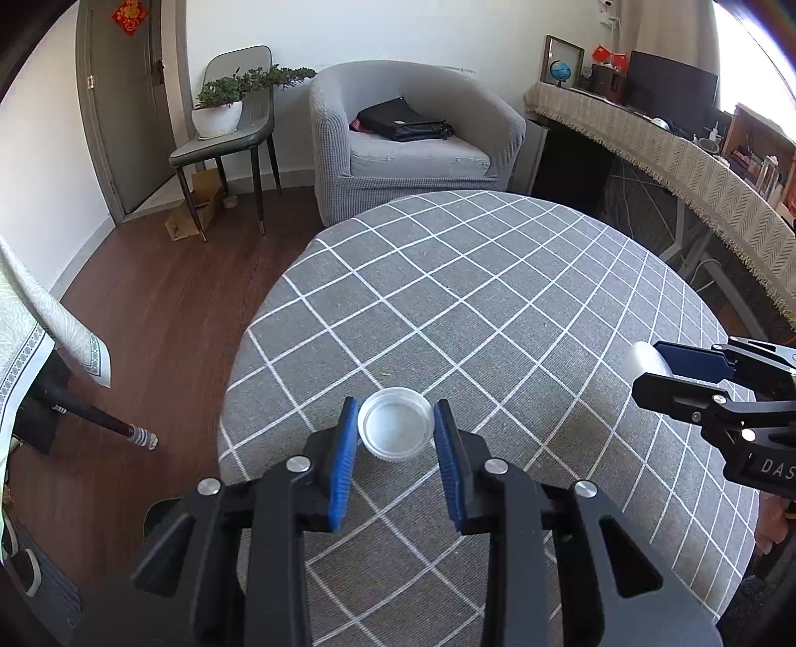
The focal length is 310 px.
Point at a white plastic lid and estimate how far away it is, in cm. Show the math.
Location: (396, 431)
Edge pixels: (391, 387), (401, 461)
Size in the image = sqrt((401 - 391)^2 + (461 - 387)^2) = 75 px
Actual size ≈ 3.2 cm
Distance from the camera = focal length * actual size / size in the image = 310 * 3.2 / 75 = 13.2 cm
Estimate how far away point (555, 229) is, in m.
0.276
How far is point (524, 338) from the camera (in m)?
0.179
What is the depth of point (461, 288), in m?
0.204
